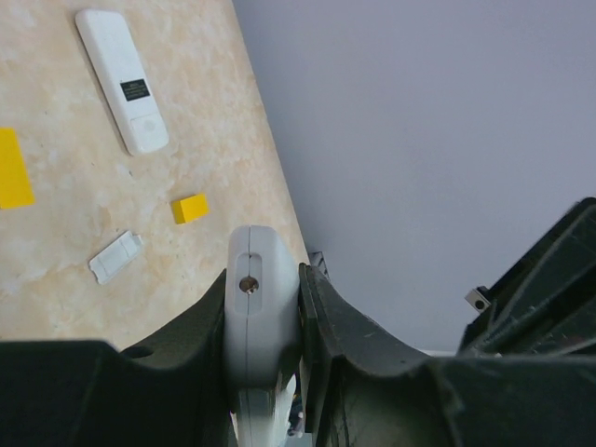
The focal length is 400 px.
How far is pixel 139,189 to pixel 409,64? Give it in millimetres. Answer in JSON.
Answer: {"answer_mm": 499}
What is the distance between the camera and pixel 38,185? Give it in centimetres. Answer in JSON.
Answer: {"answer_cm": 28.8}
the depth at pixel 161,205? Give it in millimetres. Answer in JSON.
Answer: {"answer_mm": 416}
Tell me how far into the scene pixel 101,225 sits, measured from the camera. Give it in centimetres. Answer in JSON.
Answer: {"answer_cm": 33.8}
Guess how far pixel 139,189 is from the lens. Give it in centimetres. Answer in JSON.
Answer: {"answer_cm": 38.7}
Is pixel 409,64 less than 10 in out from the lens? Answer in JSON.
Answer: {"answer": false}
